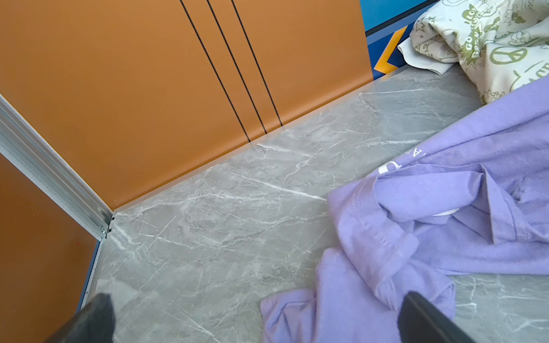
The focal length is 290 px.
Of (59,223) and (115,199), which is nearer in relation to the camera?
(59,223)

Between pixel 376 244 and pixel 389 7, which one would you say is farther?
pixel 389 7

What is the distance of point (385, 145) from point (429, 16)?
20.6cm

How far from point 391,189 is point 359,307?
112 millimetres

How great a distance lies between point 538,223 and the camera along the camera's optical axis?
278 mm

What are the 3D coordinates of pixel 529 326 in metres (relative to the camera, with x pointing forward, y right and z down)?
(0.256, 0.201, 0.113)

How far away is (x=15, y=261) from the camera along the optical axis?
41.9 centimetres

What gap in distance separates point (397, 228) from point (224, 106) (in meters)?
0.371

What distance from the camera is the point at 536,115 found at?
0.946 feet

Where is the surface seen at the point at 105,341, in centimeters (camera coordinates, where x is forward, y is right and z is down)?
(9.0, -5.1, 4.7)

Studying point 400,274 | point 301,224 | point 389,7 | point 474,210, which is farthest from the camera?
point 389,7

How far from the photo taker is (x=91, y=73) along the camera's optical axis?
17.91 inches

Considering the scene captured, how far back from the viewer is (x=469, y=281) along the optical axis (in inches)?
11.49

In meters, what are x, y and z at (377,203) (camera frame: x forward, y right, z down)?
(0.300, 0.101, 0.028)

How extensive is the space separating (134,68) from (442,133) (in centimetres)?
45.3

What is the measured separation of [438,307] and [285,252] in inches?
6.55

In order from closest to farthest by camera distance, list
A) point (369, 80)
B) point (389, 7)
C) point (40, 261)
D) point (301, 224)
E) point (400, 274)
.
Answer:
point (400, 274), point (301, 224), point (40, 261), point (389, 7), point (369, 80)

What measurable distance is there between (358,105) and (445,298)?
0.324 metres

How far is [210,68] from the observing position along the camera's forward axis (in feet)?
1.637

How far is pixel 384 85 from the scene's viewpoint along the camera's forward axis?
1.735ft

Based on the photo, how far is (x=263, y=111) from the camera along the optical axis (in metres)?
0.571

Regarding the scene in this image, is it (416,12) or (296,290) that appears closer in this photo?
(296,290)

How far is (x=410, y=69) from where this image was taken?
53.4 cm
